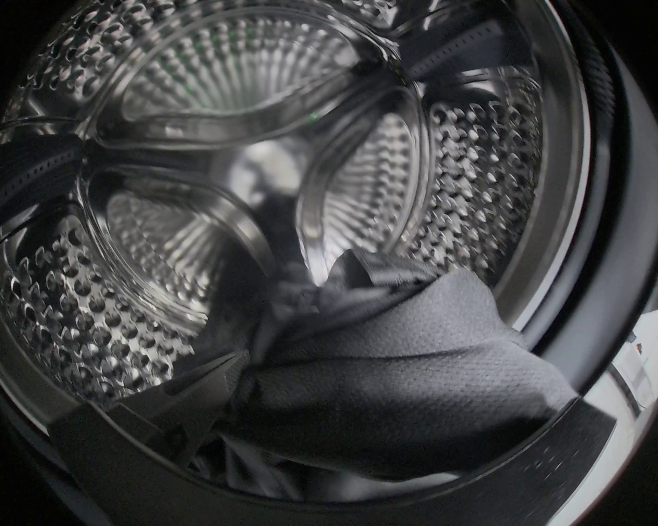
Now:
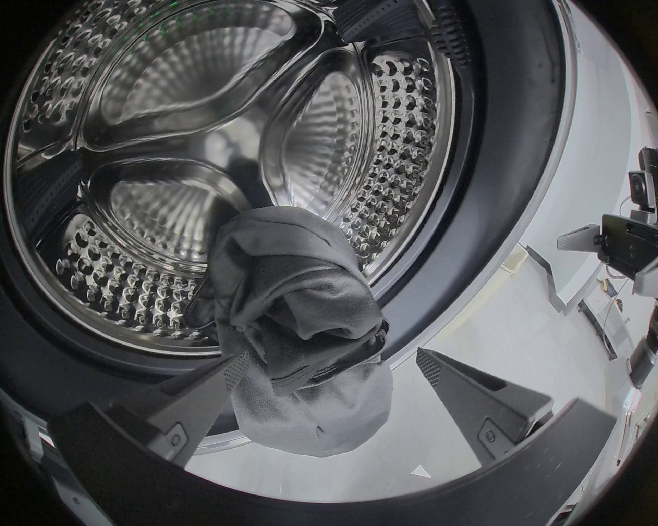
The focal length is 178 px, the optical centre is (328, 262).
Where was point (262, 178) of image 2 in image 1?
[296, 226]
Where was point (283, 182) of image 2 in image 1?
[320, 233]
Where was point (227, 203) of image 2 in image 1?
[244, 249]
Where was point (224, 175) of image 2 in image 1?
[247, 214]
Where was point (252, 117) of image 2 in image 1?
[293, 150]
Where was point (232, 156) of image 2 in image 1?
[261, 192]
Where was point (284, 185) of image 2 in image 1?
[321, 237]
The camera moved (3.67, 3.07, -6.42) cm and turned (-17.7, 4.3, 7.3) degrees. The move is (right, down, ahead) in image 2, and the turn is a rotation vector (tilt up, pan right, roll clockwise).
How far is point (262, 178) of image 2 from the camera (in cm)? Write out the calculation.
Match in image 1: (296, 226)
Lens distortion: too large to triangulate
Estimated depth: about 25.4 cm
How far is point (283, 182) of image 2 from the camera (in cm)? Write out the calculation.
Match in image 1: (320, 233)
Lens distortion: too large to triangulate
Estimated depth: about 27.5 cm
